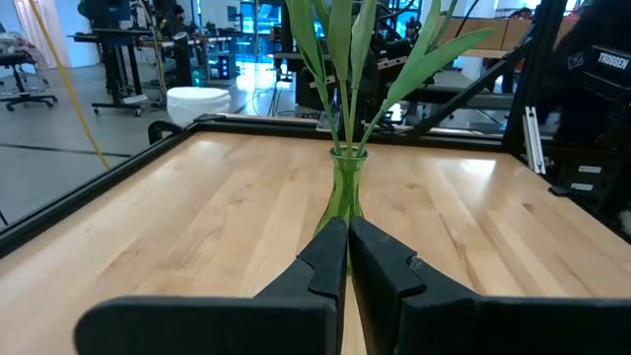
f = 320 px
Which is the closer of the two, the point at (35, 319) or the point at (449, 159)?
point at (35, 319)
Which is the closer of the two, the point at (162, 38) or the point at (308, 187)?
point at (308, 187)
Which is the closer of the two, the point at (203, 93) or the point at (474, 149)?
point at (474, 149)
Report the depth value at the point at (308, 228). Give it in centimeters.
41
